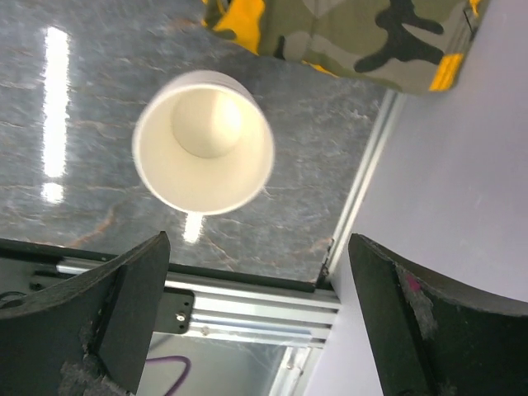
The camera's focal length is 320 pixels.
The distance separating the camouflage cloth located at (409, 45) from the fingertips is 27.7 centimetres.
